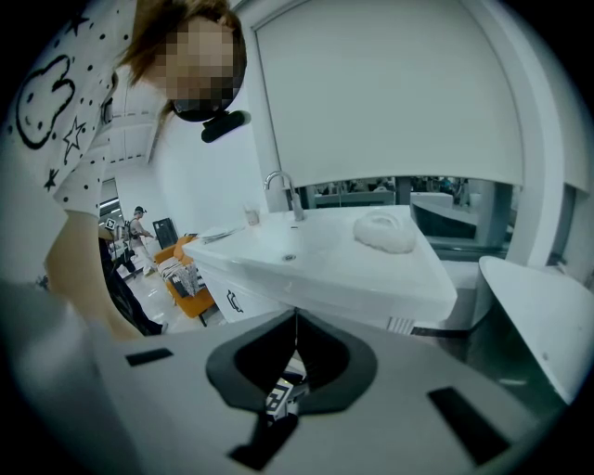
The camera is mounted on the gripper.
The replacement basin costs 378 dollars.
distance from camera to the orange seat at (196, 303)? Measure in millimetres. Number only.
Answer:
922
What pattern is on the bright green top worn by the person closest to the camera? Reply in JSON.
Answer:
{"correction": "the top is white, not bright green", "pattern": "black stars, dots and a cartoon-like outline"}
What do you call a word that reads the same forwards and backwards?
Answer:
A word that reads the same in both directions is called a palindrome.
So how far away from us is the point at (206, 179) in this picture? Measure in millimetres. Number only.
Answer:
1132
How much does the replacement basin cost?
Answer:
The replacement basin costs 378 dollars.
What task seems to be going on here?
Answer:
Someone seems to be using a gripper at a washbasin, perhaps to handle the white bundle lying on it.
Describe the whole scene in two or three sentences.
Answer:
A wide, round-edged view shows a bright indoor space with a white counter, a metal fixture and a large pale panel behind it. A person in a white top with black drawings leans in at the left, with their face blurred out. Further back on the left there is an orange seat with things piled on it and another person standing.
Who is nearer to the camera, the tap at (297, 207) or the white cloth at (384, 231)?
Answer:
white cloth
how far away is the point at (323, 145) from the camera in this shot
Measure in millimetres. Number only.
Answer:
718
